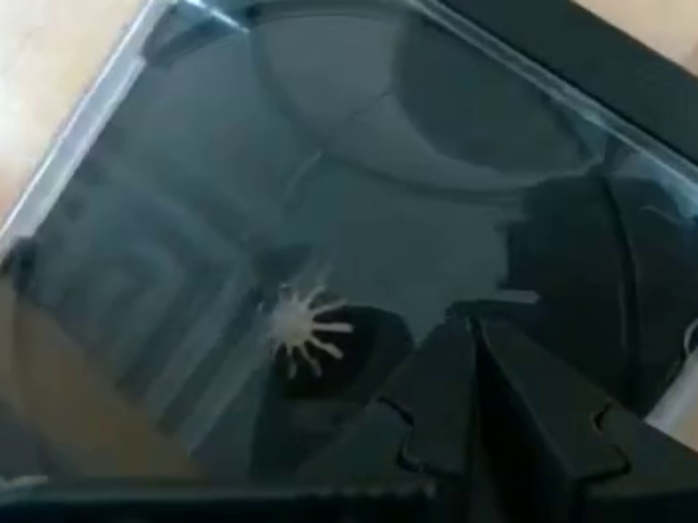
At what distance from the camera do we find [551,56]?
0.110 metres

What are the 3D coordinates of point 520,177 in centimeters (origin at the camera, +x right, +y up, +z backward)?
(3.1, 1.5, -11.2)

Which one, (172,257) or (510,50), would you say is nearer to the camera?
(510,50)

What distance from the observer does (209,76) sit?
0.133 m

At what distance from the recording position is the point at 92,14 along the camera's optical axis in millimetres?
142

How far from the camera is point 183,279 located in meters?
0.136

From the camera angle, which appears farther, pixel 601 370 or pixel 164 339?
pixel 164 339

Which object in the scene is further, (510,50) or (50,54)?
(50,54)

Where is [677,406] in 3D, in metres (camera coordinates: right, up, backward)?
(0.055, -0.025, -0.104)

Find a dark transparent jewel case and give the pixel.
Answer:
(372, 211)

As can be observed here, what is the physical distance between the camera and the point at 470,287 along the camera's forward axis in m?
0.115

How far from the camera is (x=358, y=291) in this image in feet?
0.403

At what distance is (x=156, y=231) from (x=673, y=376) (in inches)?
4.07

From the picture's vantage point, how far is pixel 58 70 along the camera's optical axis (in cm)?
14.4

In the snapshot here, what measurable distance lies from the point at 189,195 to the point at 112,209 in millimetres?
19

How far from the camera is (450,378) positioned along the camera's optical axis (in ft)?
0.262

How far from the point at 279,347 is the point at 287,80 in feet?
0.172

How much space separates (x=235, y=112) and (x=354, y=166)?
28 mm
